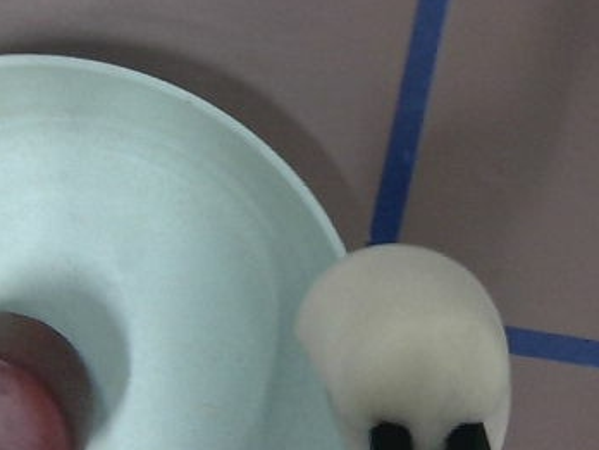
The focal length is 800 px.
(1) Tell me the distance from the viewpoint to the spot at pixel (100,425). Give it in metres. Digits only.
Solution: 0.295
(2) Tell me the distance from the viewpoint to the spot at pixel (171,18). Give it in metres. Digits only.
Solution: 0.263
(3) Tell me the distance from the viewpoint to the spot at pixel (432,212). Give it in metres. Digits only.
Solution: 0.276
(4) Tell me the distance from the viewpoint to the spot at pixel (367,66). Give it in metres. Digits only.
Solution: 0.264
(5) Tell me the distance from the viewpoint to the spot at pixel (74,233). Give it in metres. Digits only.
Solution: 0.278
